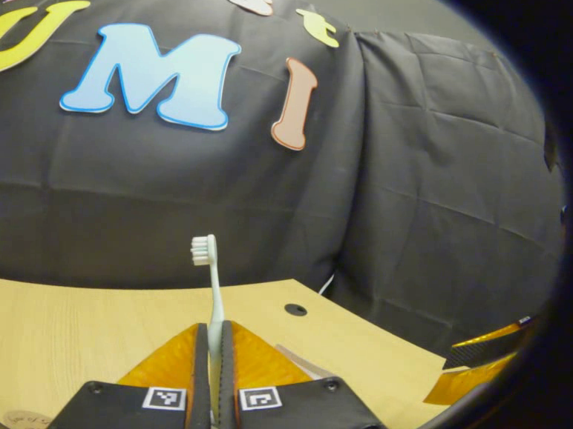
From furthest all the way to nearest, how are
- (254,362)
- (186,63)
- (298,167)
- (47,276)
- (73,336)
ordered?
(298,167), (186,63), (47,276), (73,336), (254,362)

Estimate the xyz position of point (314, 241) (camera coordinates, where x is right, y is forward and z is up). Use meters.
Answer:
(0.106, 0.872, -0.109)

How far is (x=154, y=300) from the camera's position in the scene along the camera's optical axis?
0.368 meters

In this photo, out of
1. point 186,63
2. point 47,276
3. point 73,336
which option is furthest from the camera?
point 186,63

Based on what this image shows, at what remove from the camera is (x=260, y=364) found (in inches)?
3.21

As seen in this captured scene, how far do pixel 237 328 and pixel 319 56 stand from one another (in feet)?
3.442

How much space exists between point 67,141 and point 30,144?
0.321 ft

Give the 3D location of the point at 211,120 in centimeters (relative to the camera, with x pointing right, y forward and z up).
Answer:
(-18.0, 55.1, 28.1)

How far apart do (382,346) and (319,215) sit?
0.559m

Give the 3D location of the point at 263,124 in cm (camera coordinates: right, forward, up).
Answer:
(-5.2, 64.7, 29.8)

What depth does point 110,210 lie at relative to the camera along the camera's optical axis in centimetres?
42.5

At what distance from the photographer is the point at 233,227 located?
64.0cm

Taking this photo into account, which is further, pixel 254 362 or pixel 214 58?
pixel 214 58

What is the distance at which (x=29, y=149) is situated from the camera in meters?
0.257

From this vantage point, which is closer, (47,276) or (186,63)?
(47,276)

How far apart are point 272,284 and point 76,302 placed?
0.468 metres

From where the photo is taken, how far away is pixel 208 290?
485 mm

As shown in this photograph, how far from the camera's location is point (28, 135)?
0.808ft

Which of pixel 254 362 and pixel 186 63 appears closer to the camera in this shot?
pixel 254 362

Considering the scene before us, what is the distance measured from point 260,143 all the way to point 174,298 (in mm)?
509

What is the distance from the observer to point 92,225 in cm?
39.9

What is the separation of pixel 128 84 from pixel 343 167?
0.777m

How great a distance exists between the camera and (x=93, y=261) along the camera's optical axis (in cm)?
41.0
